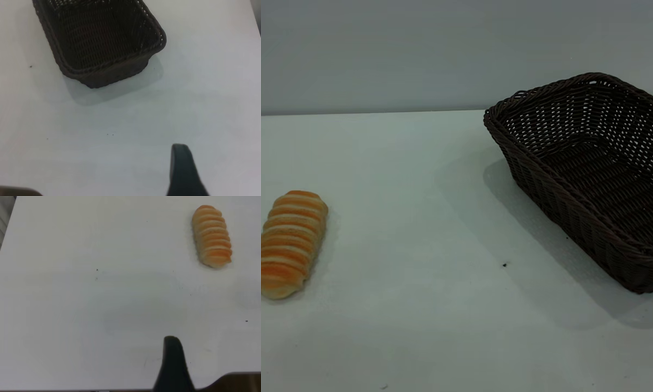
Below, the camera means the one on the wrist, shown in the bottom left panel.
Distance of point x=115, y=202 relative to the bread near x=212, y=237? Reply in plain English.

Roughly 0.242 m.

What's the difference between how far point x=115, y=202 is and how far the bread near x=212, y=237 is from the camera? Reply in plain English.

Close to 0.104 m.

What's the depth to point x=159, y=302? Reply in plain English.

The depth is 0.466 m.

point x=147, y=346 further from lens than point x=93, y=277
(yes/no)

no

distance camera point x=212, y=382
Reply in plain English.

It's roughly 0.400 m from the lens.

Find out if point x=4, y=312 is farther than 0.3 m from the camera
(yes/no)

yes

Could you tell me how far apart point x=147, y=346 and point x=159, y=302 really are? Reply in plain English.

Around 0.087 m, point to point.

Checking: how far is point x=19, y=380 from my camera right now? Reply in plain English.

0.406 m or so.

